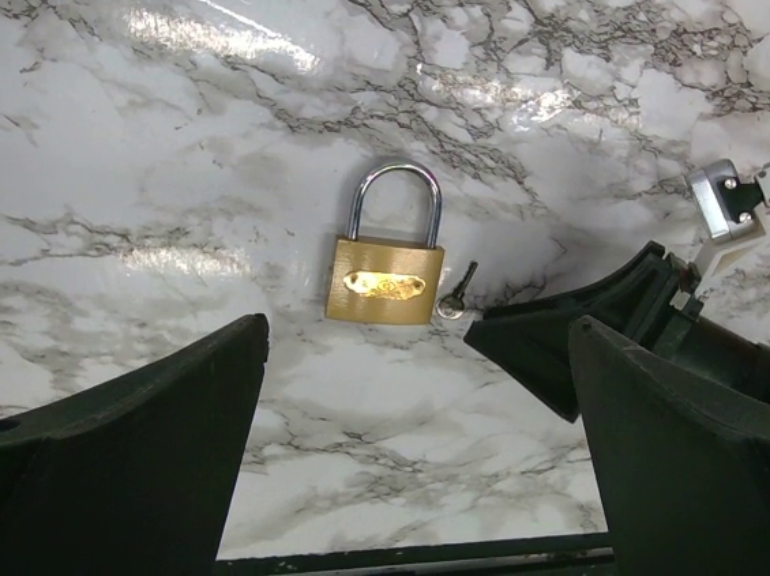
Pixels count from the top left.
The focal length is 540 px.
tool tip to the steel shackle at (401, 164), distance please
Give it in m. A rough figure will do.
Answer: 0.17 m.
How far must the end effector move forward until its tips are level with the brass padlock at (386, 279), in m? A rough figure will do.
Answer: 0.11 m.
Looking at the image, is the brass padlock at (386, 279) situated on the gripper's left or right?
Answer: Left.
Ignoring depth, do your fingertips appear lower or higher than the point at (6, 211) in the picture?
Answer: Lower.
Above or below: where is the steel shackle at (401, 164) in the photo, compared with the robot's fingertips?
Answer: Above.
